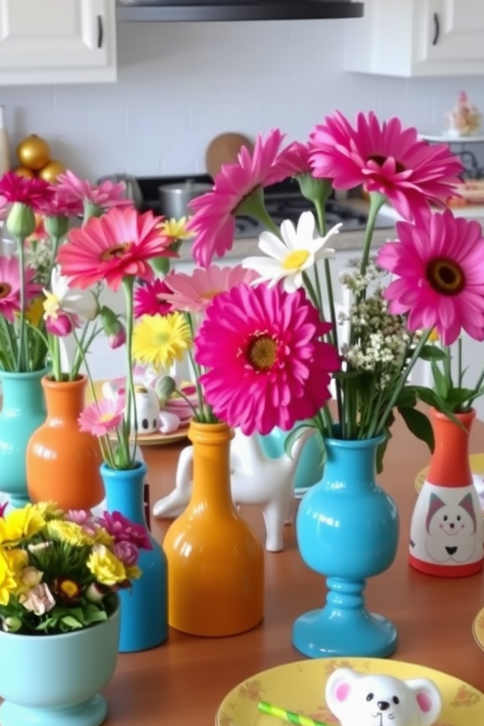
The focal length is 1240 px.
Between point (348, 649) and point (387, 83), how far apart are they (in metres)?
2.94

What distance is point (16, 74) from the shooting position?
3198 mm

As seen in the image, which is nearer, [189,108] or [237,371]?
[237,371]

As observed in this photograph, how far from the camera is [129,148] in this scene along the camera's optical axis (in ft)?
12.2

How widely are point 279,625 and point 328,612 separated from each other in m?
0.07

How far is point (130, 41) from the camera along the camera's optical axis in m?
3.62

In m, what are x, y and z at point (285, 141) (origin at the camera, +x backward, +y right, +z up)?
(-4.07, 0.14, 0.73)

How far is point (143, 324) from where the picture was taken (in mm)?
1420

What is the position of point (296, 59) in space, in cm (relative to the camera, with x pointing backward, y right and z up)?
(-383, 17, 94)

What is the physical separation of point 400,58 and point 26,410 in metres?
2.31

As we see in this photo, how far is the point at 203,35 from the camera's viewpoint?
369cm

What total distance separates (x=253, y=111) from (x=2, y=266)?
7.90ft

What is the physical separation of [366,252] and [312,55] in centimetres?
281

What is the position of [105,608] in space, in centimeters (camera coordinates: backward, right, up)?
(-112, -12, -22)

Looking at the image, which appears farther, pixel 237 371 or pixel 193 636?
pixel 193 636

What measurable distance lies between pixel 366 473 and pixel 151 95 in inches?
104

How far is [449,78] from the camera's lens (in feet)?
13.0

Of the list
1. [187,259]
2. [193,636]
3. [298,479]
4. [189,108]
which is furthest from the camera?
[189,108]

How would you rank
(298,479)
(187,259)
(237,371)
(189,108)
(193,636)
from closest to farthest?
1. (237,371)
2. (193,636)
3. (298,479)
4. (187,259)
5. (189,108)

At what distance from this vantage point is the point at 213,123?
12.4ft

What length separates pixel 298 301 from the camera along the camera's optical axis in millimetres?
1085

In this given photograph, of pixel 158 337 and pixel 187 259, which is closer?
pixel 158 337

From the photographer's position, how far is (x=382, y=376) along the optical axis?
3.91 ft
